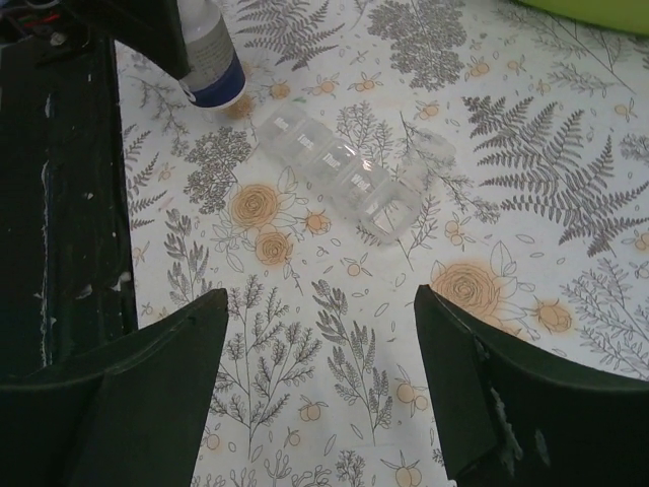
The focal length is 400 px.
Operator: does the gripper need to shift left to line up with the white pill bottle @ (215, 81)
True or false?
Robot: True
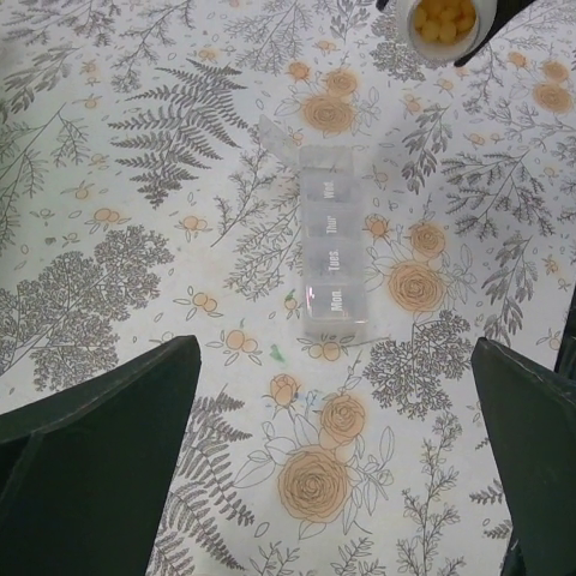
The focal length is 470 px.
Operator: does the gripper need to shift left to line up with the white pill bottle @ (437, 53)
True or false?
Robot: False
